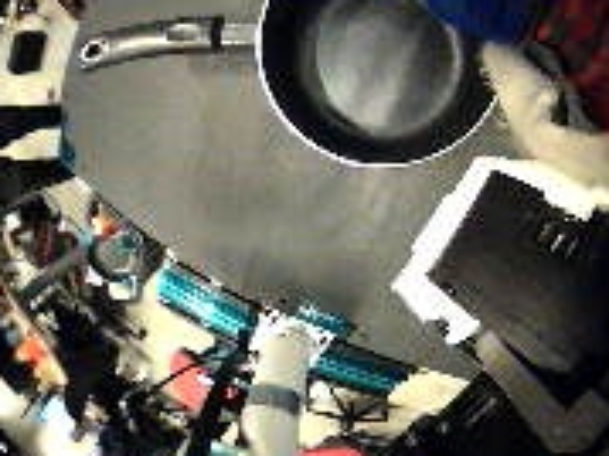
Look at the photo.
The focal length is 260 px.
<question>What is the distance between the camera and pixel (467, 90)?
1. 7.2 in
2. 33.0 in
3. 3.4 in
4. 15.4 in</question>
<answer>1</answer>
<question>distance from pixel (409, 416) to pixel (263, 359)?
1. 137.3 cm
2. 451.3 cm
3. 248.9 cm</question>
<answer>3</answer>
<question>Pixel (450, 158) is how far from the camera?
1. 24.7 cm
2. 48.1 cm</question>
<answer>1</answer>
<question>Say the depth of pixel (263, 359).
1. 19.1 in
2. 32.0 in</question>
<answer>1</answer>
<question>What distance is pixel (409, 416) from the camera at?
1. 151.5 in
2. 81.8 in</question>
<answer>2</answer>
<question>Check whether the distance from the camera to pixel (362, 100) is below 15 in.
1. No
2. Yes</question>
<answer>2</answer>
